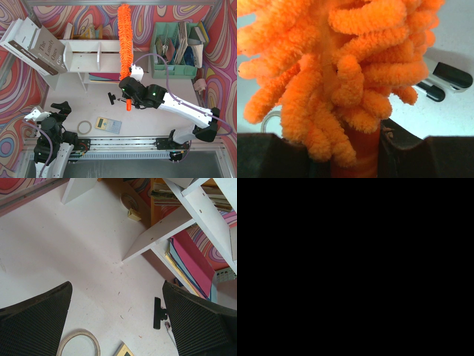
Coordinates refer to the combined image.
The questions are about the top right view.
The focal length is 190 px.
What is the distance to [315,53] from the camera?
2.70 inches

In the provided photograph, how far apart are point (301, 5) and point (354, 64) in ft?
0.084

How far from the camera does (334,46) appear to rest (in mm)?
70

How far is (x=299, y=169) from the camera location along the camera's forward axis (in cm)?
4.9

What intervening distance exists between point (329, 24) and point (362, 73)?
2.2 centimetres

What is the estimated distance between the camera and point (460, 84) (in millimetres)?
316

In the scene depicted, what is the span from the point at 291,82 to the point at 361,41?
30 millimetres

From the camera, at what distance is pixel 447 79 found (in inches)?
12.73

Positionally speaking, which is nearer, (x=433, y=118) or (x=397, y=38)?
(x=397, y=38)

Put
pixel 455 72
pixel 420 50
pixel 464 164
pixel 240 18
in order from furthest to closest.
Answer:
pixel 240 18, pixel 455 72, pixel 420 50, pixel 464 164

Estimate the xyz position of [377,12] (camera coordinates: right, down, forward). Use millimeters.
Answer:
(7, -25, 59)

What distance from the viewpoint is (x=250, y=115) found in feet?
0.220

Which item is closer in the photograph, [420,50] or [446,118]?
[420,50]

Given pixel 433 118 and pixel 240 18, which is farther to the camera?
pixel 240 18

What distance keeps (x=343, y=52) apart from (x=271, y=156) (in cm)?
4.5

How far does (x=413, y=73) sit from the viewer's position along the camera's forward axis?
0.236ft

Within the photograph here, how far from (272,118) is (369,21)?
1.589ft

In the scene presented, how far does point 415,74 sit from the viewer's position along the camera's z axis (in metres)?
0.072

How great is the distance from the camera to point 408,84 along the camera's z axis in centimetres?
7.4

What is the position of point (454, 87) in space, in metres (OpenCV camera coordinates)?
(0.193, -0.004, 0.364)

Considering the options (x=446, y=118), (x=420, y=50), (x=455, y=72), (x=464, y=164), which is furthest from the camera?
(x=446, y=118)

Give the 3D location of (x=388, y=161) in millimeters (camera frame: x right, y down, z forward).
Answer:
(11, 24, 64)

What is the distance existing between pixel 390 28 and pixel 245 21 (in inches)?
22.56
